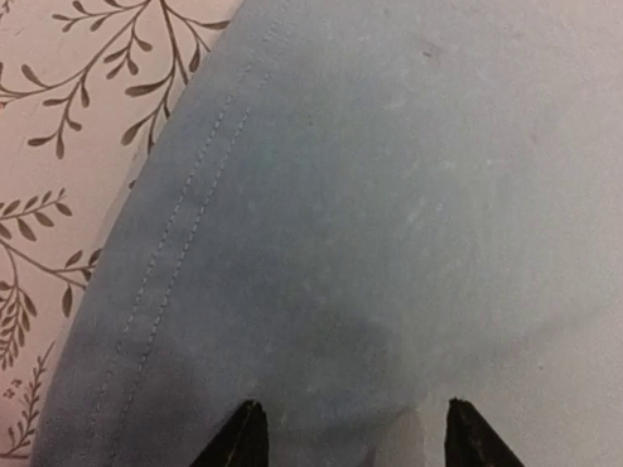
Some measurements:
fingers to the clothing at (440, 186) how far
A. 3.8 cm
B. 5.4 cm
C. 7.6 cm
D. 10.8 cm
C. 7.6 cm
